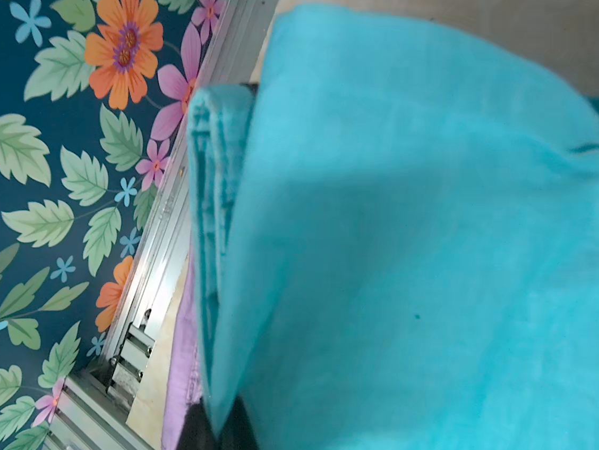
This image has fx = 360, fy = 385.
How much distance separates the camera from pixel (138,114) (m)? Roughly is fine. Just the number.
0.35
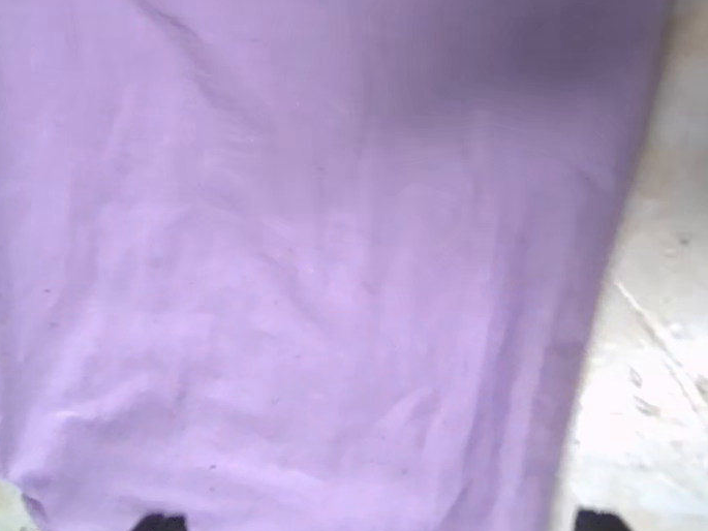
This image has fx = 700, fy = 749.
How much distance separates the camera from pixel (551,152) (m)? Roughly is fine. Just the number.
0.14
